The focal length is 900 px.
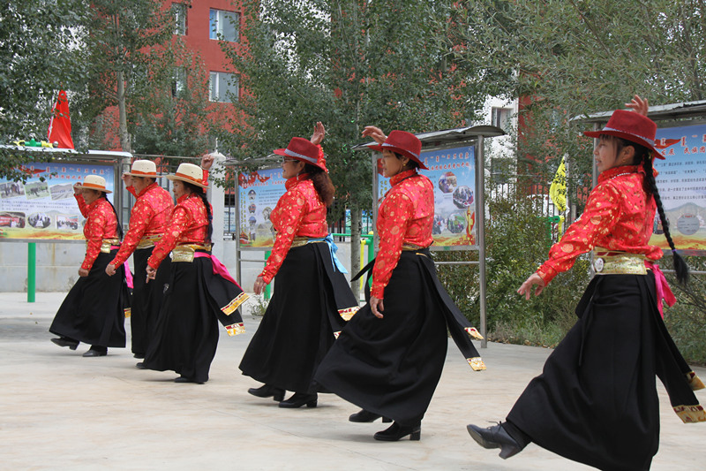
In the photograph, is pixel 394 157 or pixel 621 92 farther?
pixel 621 92

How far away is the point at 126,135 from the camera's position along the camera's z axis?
76.3ft

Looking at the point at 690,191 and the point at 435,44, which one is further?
the point at 435,44

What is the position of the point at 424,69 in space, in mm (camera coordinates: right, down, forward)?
(1058, -2471, 13414)

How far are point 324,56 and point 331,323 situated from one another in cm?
718

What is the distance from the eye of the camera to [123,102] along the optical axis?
23.9 meters

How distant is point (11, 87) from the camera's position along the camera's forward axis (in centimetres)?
1120

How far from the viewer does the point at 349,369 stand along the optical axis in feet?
18.7

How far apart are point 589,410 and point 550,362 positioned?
32 cm

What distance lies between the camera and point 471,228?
35.6 ft

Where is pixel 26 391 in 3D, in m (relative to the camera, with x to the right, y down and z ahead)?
(-2.64, 1.26, 7.26)

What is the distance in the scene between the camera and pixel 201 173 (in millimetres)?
8422

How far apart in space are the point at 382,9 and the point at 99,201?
198 inches

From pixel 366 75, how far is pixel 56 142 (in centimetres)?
500

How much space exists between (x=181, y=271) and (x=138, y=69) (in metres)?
15.9

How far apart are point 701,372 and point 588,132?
4.63 meters

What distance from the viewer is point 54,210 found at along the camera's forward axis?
14398 mm

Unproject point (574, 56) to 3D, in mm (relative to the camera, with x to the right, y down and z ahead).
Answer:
(2314, -1858, 9391)

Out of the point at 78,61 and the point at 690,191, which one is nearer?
the point at 690,191

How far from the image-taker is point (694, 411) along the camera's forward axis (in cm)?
465

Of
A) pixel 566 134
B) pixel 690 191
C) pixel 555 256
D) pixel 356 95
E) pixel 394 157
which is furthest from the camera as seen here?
pixel 356 95

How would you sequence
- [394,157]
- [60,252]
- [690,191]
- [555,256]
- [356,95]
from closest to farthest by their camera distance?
[555,256], [394,157], [690,191], [356,95], [60,252]

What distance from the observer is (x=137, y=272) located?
972cm
